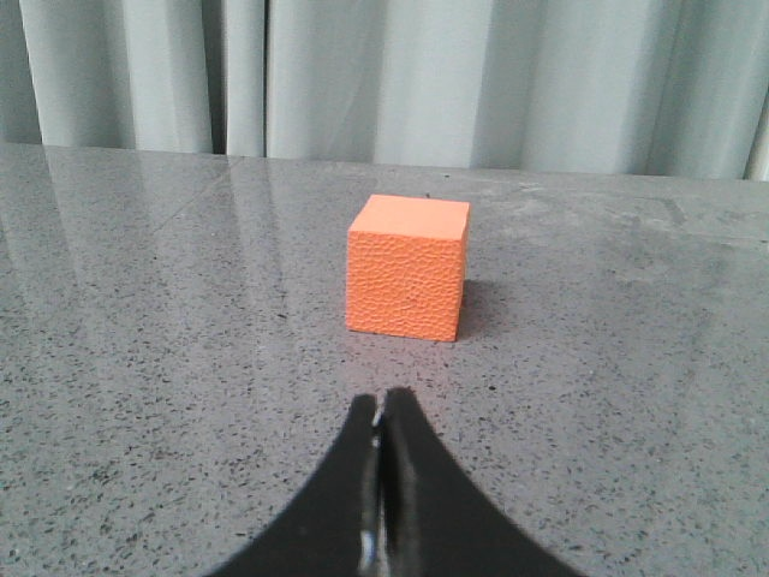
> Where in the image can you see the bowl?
No bowl in this image.
